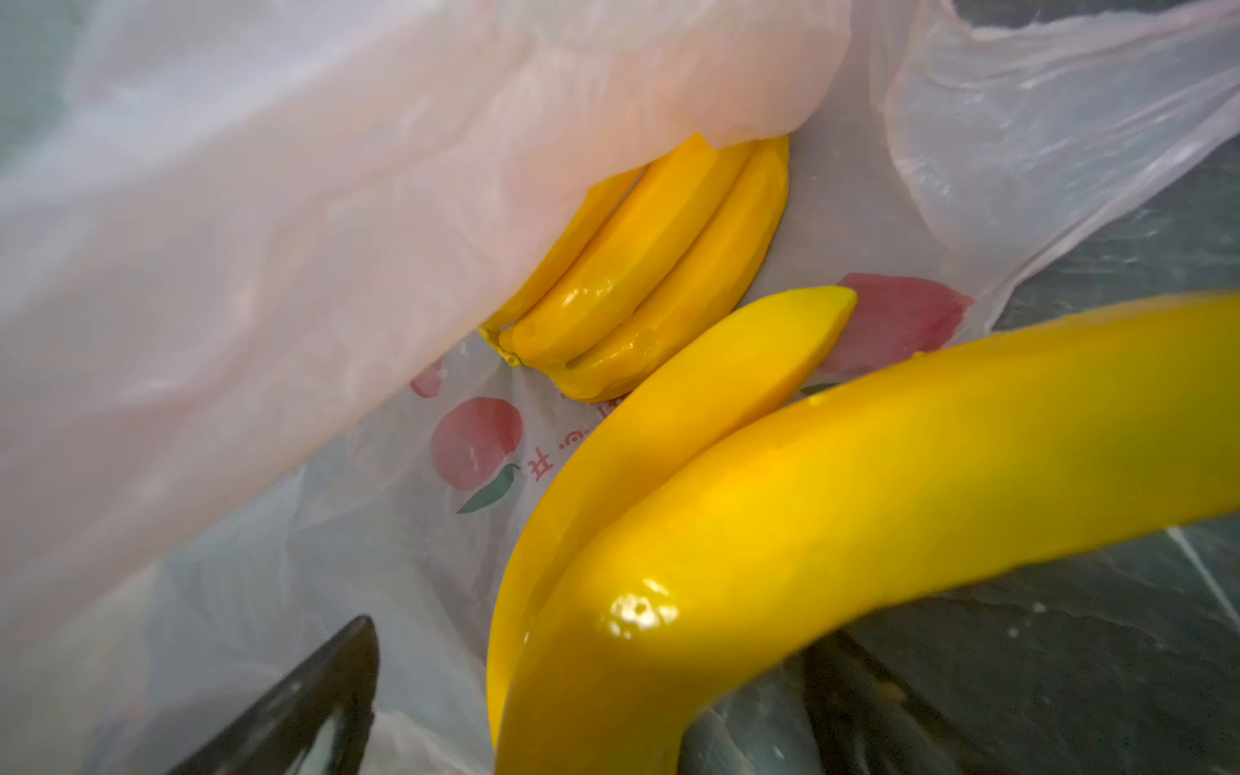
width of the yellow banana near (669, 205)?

30 mm

